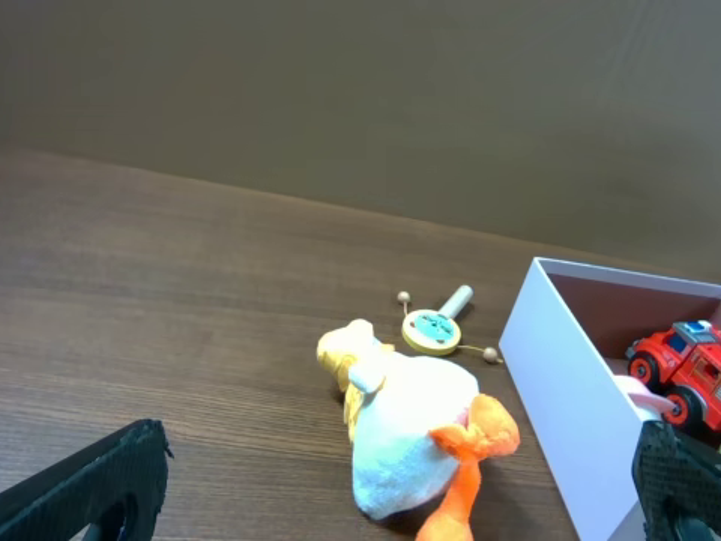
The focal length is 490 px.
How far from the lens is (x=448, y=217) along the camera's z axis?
622 mm

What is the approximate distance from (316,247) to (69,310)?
22.5cm

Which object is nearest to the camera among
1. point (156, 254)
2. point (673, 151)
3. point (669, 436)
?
point (669, 436)

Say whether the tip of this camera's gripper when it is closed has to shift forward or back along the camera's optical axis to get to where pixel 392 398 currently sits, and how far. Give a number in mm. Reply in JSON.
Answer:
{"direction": "forward", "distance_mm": 156}

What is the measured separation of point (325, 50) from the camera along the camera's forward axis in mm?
525

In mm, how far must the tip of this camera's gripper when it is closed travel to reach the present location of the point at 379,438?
160

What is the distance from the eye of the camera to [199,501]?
10.18 inches

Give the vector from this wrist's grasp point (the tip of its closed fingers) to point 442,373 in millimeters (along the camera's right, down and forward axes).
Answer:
(36, 21, 163)

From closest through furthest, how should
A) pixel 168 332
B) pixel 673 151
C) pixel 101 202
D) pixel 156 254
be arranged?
1. pixel 168 332
2. pixel 156 254
3. pixel 101 202
4. pixel 673 151

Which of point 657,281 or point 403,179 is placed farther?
point 403,179

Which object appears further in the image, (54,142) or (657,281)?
(54,142)

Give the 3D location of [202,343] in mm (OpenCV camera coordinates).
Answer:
(-113, 52, 362)

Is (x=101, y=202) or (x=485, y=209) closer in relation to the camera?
(x=101, y=202)

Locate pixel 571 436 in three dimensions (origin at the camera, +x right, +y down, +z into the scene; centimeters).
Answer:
(13.0, 10.3, 28.9)

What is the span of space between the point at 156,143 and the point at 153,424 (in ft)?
1.83

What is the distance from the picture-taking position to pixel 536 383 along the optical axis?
1.120 feet

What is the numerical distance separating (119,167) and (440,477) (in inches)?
20.65

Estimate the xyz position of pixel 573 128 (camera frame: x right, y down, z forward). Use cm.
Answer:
(25.1, -16.8, 55.4)

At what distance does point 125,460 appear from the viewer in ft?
0.28

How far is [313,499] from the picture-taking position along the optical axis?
0.882 ft

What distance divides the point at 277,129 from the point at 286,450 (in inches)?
15.40

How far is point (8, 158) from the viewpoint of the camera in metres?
0.56

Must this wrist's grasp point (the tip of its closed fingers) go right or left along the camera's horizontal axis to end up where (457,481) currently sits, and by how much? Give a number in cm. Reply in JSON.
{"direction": "right", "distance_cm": 4.1}

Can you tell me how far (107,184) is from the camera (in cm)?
55.3

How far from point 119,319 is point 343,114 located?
32.6 centimetres

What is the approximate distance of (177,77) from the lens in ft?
1.79

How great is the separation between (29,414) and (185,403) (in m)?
0.08
